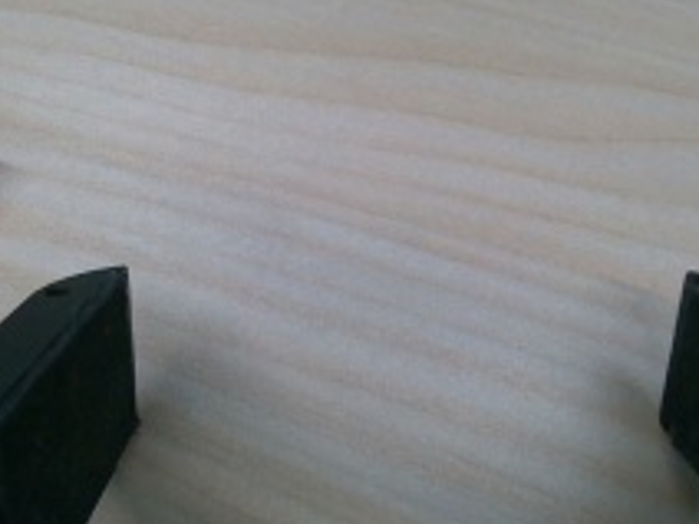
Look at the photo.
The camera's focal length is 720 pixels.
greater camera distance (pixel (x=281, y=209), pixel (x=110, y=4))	Pixel (x=110, y=4)
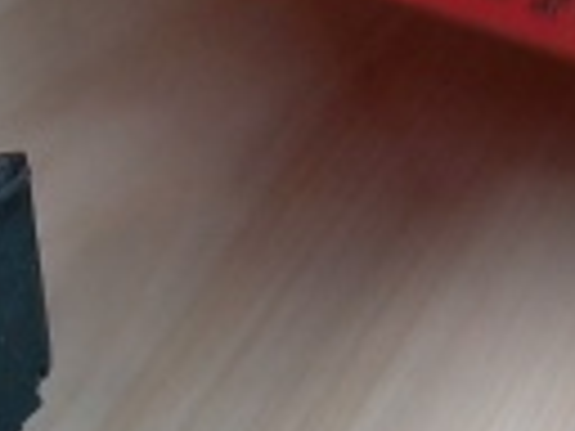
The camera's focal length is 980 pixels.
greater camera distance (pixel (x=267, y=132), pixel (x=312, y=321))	Pixel (x=267, y=132)
